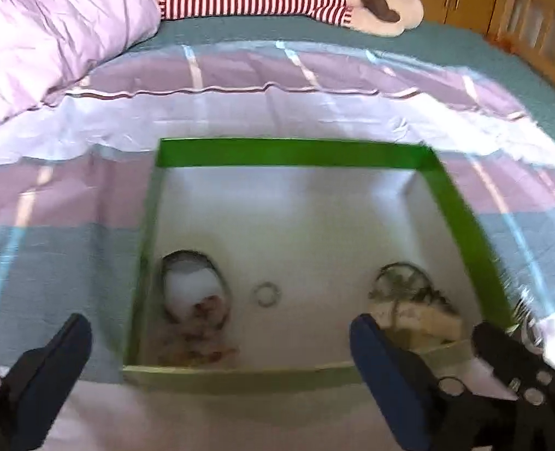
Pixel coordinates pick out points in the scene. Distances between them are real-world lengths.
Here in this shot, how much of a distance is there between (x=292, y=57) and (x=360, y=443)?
0.613 m

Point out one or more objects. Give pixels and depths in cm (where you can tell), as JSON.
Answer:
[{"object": "green-rimmed open box", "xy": [296, 150], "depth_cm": 30.4}, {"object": "pink pillow", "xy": [29, 23], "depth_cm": 35.5}, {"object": "beige card", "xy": [426, 320], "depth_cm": 20.9}, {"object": "small ring", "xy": [266, 295]}]

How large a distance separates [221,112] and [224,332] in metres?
0.311

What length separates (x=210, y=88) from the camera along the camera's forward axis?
48.5 cm

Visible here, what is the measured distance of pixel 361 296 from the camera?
282 millimetres

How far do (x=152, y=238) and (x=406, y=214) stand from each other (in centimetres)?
26.2

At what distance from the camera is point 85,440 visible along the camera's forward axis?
172mm

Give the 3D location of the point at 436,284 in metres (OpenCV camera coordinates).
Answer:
(0.155, 0.056, 0.295)

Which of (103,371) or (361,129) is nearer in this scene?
(103,371)

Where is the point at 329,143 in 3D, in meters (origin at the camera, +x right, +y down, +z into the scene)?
(0.049, -0.075, 0.303)

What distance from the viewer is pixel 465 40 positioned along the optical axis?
101.6 cm

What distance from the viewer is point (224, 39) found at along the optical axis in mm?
648

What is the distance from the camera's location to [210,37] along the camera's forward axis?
652 millimetres

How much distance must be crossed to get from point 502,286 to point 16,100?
66.1cm

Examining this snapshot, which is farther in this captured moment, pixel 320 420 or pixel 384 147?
pixel 384 147

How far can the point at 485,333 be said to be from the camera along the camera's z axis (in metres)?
0.124

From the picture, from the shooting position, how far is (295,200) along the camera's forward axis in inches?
13.45

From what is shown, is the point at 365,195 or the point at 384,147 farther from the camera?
the point at 365,195
